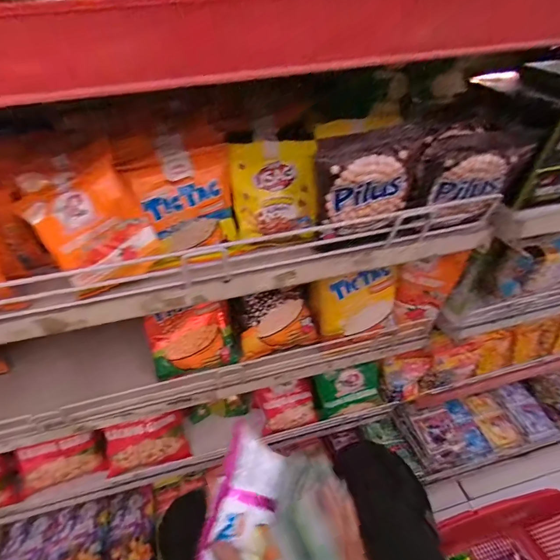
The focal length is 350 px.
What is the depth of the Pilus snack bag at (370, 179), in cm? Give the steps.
Edges: (370, 130), (370, 229)
Actual size ≈ 9.4 cm
Size in the image = 229 - 130 = 99 px
Distance = focal length × actual size / size in the image = 350 × 9.4 / 99 = 33.2 cm
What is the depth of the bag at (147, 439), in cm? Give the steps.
Edges: (105, 453), (185, 433)
Actual size ≈ 15.4 cm
Size in the image = √((185 - 105)² + (453 - 433)²) = 82 px
Distance = focal length × actual size / size in the image = 350 × 15.4 / 82 = 65.7 cm
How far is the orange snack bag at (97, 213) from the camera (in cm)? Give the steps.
Edges: (50, 156), (118, 279)
Actual size ≈ 12.9 cm
Size in the image = √((118 - 50)² + (279 - 156)²) = 141 px
Distance = focal length × actual size / size in the image = 350 × 12.9 / 141 = 32.0 cm
